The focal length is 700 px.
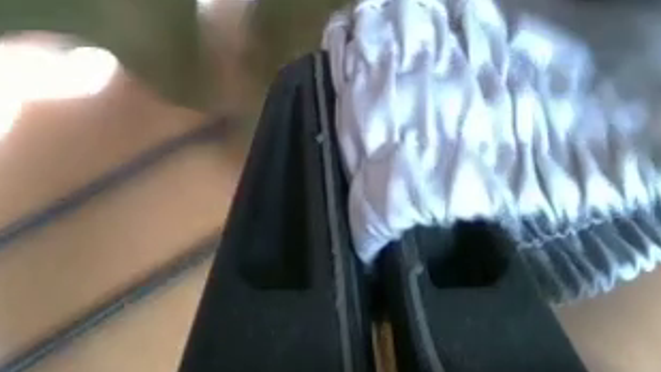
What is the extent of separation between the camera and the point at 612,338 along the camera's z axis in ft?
3.04

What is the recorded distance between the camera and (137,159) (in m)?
0.93

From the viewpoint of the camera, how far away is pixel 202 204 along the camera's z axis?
36.05 inches

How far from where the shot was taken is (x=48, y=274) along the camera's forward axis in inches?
33.26

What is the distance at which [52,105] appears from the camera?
94.3 cm

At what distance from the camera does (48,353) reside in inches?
31.65

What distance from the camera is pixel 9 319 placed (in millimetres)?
814
